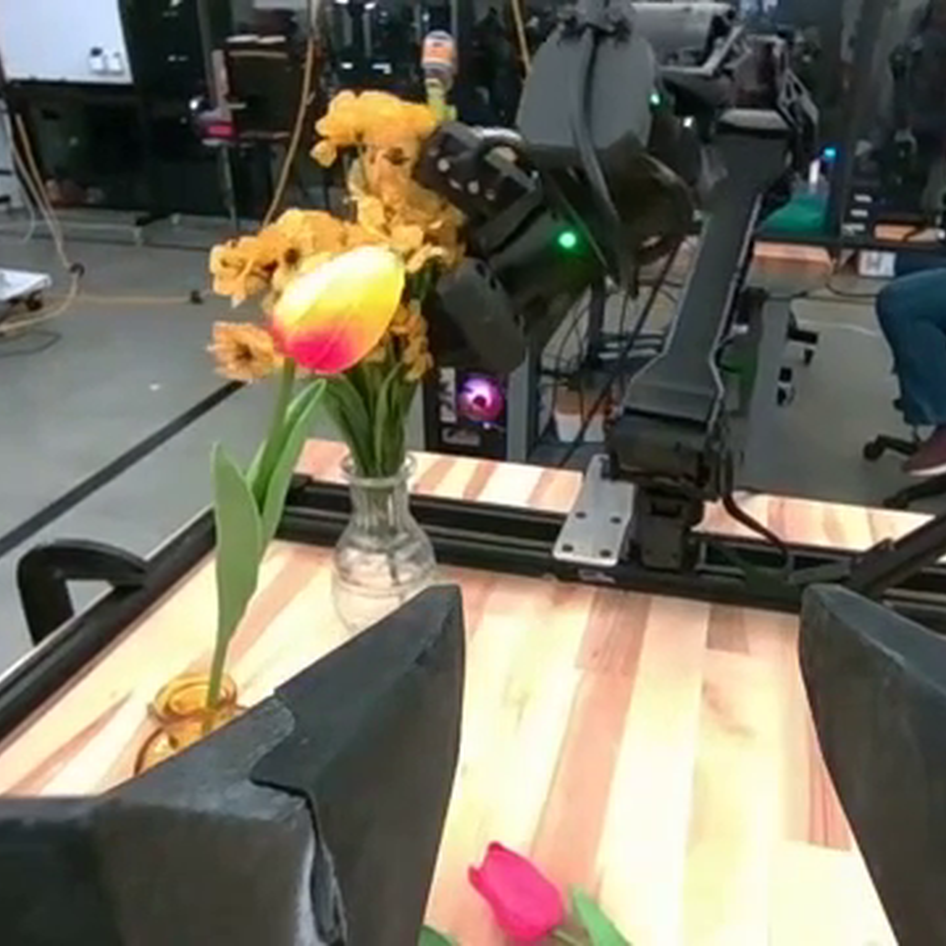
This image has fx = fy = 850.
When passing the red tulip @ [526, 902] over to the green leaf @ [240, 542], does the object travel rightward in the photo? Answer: No.
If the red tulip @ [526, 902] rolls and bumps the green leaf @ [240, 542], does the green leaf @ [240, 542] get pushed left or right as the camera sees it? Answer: Left.
